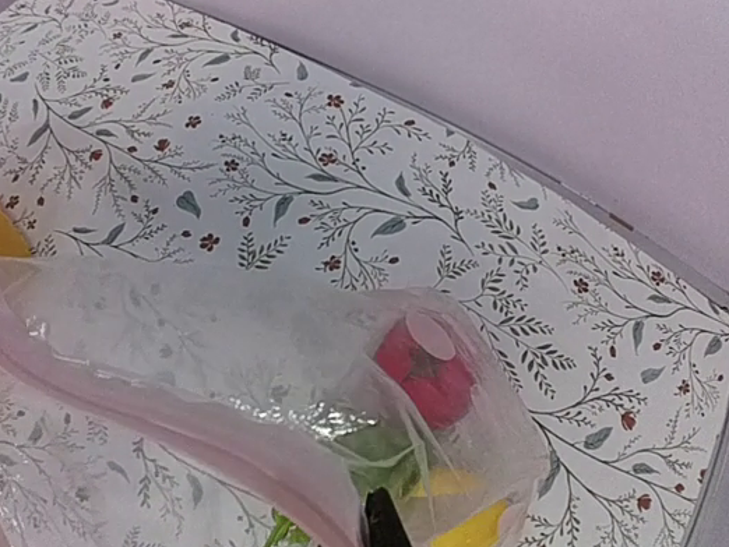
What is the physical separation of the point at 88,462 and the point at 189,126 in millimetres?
327

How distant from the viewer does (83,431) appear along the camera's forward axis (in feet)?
1.050

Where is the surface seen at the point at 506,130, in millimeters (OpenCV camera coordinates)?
(143, -143, 449)

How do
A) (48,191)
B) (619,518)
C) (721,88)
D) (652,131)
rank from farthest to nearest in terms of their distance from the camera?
(48,191)
(652,131)
(619,518)
(721,88)

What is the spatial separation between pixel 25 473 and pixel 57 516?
0.152 ft

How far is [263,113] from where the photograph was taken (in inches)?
17.77

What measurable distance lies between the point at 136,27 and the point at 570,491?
69.2 centimetres

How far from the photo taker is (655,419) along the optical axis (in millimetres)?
351

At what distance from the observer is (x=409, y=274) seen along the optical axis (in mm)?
391

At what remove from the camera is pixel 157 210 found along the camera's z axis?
0.402 metres

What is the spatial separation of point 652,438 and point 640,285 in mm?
144

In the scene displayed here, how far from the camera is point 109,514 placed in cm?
29.7

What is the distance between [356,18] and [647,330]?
16.16 inches

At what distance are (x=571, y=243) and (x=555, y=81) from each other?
0.148 m

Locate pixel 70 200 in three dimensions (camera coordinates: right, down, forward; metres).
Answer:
(-0.287, -0.070, 0.400)

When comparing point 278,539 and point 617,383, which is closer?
point 278,539

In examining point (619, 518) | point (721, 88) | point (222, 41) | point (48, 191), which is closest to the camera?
point (721, 88)

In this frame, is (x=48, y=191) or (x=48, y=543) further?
(x=48, y=191)

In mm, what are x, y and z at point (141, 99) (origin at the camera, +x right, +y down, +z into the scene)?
(-242, -188, 454)

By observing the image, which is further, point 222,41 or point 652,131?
point 222,41

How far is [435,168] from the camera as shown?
0.436 metres

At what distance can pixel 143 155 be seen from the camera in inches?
16.73

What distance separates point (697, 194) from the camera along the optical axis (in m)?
0.364
